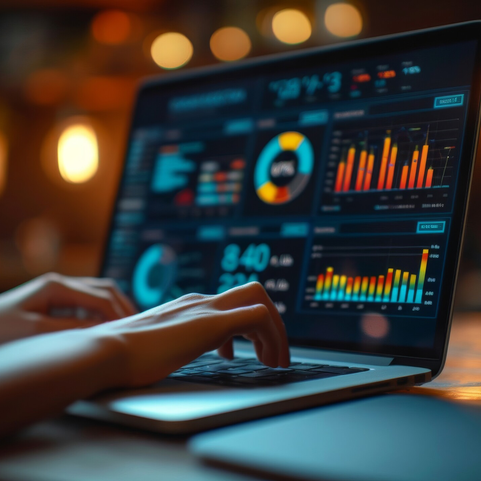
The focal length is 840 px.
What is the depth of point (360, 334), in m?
0.61
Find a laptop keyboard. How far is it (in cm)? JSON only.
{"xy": [254, 371], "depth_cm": 54.3}
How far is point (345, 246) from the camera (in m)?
0.64
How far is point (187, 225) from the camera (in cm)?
75.4
